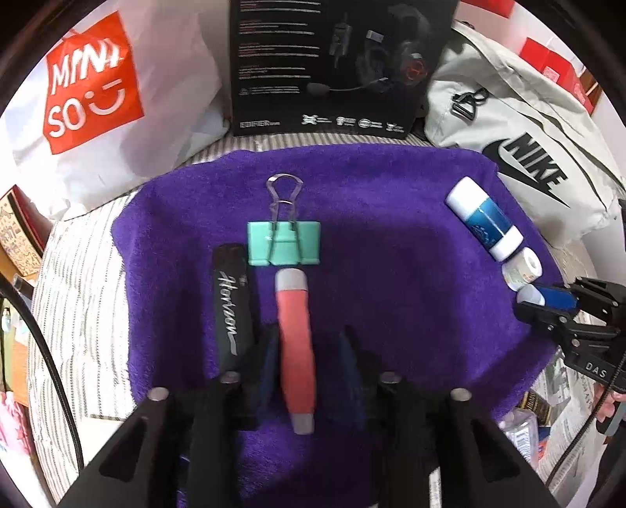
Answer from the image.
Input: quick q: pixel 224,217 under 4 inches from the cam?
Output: No
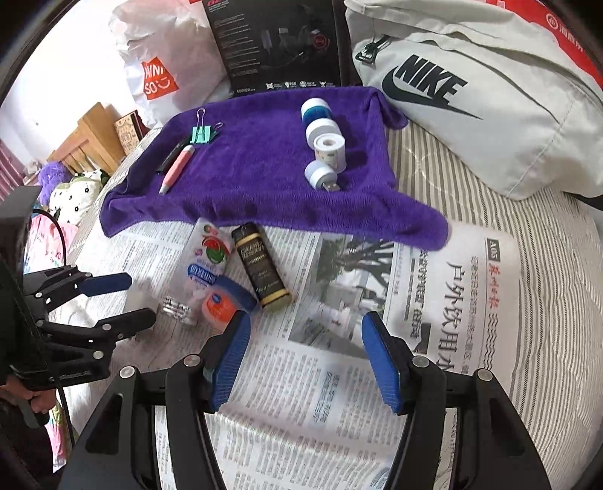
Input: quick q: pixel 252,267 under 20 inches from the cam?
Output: Yes
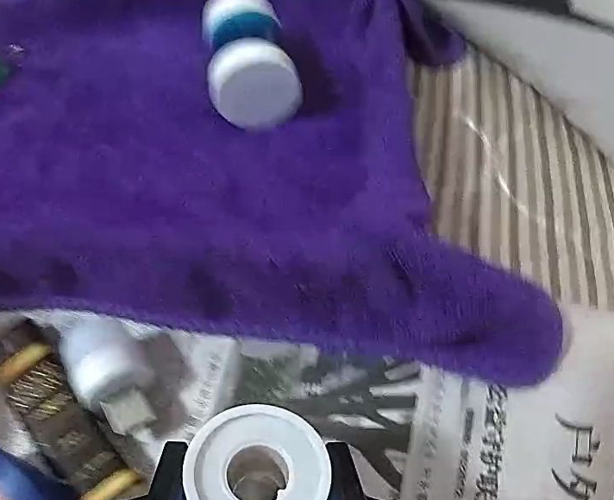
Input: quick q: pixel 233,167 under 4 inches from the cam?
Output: No
